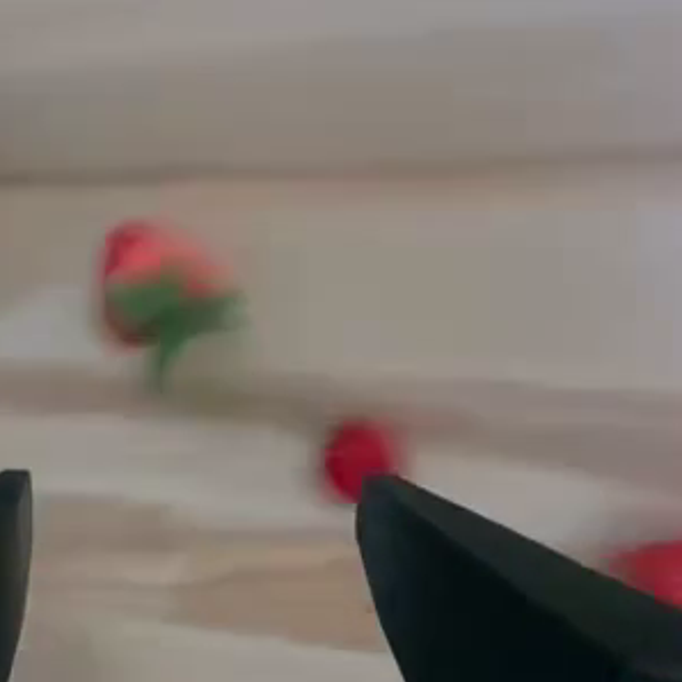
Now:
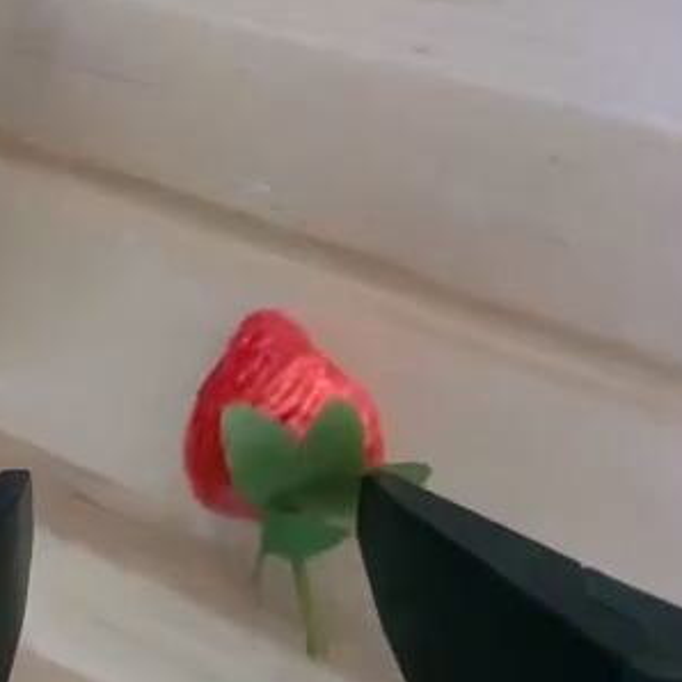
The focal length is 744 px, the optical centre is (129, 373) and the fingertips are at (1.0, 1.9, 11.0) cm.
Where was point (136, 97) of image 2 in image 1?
[6, 127]
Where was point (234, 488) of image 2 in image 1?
[122, 330]
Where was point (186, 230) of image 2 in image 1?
[70, 192]
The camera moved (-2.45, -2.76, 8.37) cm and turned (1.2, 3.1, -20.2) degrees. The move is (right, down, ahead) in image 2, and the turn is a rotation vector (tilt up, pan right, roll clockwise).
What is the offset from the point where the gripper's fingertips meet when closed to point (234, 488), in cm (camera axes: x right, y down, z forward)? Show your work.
Same point in image 1: (122, 330)
Lens distortion: small
With the camera's turn undone = (122, 330) rotated by (-1.2, -3.1, 20.2) degrees = (95, 338)
Shift in y = 338 − 488 = -150 px
Pixels from centre = 338 − 373 = -35 px
Depth = (focal length × move down − pixels from centre × move ahead) ÷ shift = (744 × (-2.76) − (-35) × 8.37) ÷ (-150) = (-2053.44 − (-292.95)) ÷ (-150) = -1760.49 ÷ (-150) = 11.7 cm
Right of the camera = (x − centre x) × depth ÷ focal length = (234 − 129) × 11.7 ÷ 744 = 1.7 cm
Down from the camera = (y − centre y) × depth ÷ focal length = (488 − 373) × 11.7 ÷ 744 = 1.8 cm
Offset = (right, down, depth) − fingertips = (1.7, 1.8, 11.7) − (1.0, 1.9, 11.0) = (0.7, -0.1, 0.7) cm
Would closing now pinch that exact spot? maybe
